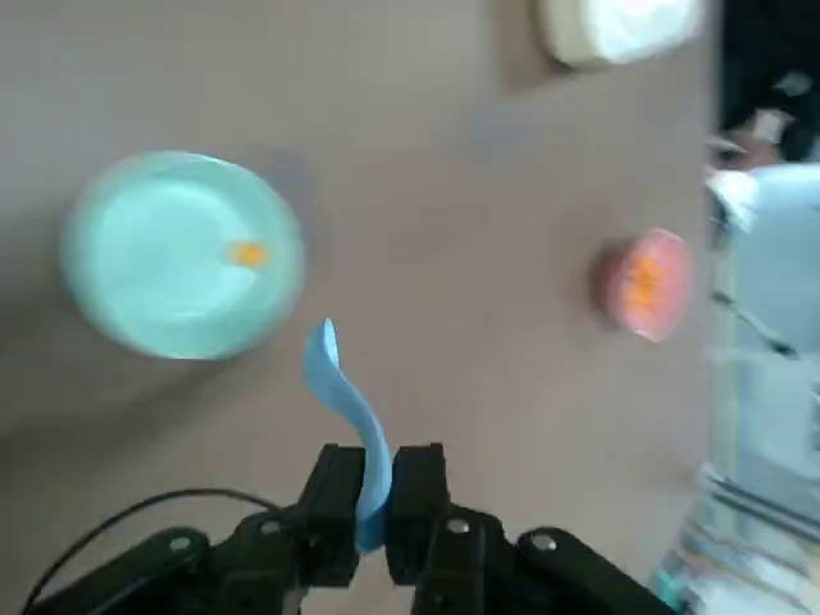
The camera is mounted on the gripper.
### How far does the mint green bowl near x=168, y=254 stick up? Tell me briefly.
I'd say 4.5 centimetres.

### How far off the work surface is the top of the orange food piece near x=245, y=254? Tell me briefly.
It reaches 1.7 centimetres.

